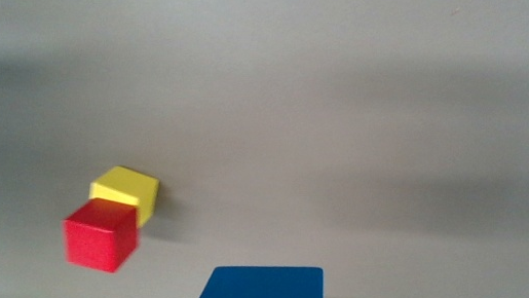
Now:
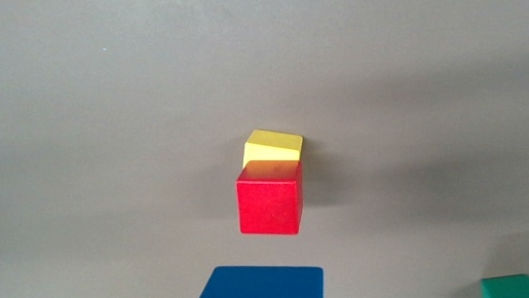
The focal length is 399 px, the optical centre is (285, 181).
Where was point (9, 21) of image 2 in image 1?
out of view
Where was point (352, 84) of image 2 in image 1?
[202, 145]
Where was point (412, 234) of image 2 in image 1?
hidden
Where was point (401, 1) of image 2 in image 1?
[246, 84]
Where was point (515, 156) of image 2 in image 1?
[337, 232]
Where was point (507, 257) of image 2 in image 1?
out of view
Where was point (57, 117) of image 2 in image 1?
out of view
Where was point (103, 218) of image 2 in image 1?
out of view
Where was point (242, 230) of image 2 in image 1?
[71, 260]
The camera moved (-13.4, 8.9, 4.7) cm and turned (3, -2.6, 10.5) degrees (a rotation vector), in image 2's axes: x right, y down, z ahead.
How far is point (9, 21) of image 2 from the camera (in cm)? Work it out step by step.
Match in image 1: out of view, so can't triangulate
Estimated depth ≈ 38.2 cm
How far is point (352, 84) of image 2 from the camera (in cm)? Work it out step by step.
Match in image 1: (202, 145)
Lens distortion: small
Corrected for the turn = (202, 145) rotated by (-3, 2.6, -10.5) degrees = (218, 180)
Parallax in x = 218 - 352 = -134 px
Pixels from centre = 218 - 285 = -67 px
Depth = (focal length · move right - pixels from centre · move ahead) / parallax = (399 · (-13.4) - (-67) · 4.7) / (-134) = (-5346.6 - (-314.9)) / (-134) = -5031.7 / (-134) = 37.5 cm
